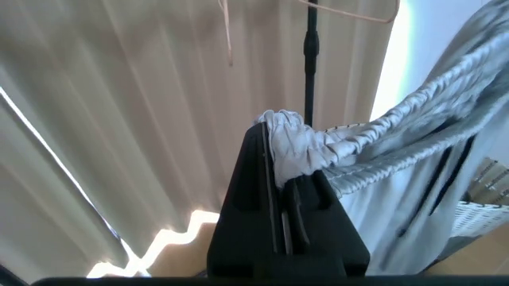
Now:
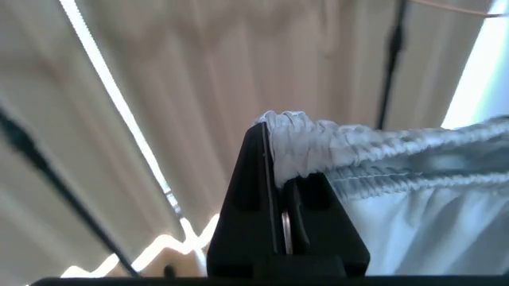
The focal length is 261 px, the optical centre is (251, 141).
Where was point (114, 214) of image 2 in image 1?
[35, 247]
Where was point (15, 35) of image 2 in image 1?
out of view
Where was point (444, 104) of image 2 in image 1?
[369, 100]
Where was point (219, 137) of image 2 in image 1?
[154, 149]
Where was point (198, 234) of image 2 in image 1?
[140, 256]
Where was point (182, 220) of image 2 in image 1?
[122, 242]
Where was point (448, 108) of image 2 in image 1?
[372, 103]
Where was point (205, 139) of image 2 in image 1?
[137, 152]
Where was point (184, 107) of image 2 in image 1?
[108, 120]
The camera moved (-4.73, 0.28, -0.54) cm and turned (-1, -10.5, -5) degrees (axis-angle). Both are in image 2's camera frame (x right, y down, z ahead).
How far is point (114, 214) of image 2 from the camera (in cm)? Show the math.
Match in image 1: (35, 247)
Lens distortion: small
With the camera's turn undone = (35, 247) rotated by (1, 10.5, 5) degrees = (100, 215)
Parallax in x = 100 - 114 = -14 px
Pixels from centre = 100 - 251 = -151 px
Depth = (focal length * move right - pixels from centre * move ahead) / parallax = (261 * (-4.73) - (-151) * (-0.54)) / (-14) = (-1234.53 - 81.54) / (-14) = -1316.07 / (-14) = 94.0 cm
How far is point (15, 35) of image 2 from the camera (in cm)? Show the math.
Match in image 1: out of view, so can't triangulate
Depth by eye ~ 58.2 cm
